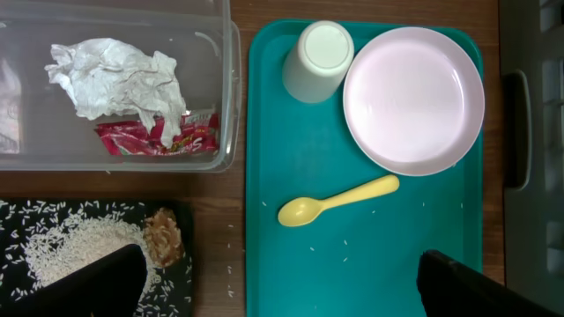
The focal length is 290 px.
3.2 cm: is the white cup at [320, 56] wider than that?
Yes.
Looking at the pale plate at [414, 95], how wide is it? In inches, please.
7.3 in.
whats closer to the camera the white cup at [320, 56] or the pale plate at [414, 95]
The white cup.
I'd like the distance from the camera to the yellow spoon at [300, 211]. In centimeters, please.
35.0 cm.
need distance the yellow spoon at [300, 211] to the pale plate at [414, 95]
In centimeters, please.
21.3 cm.
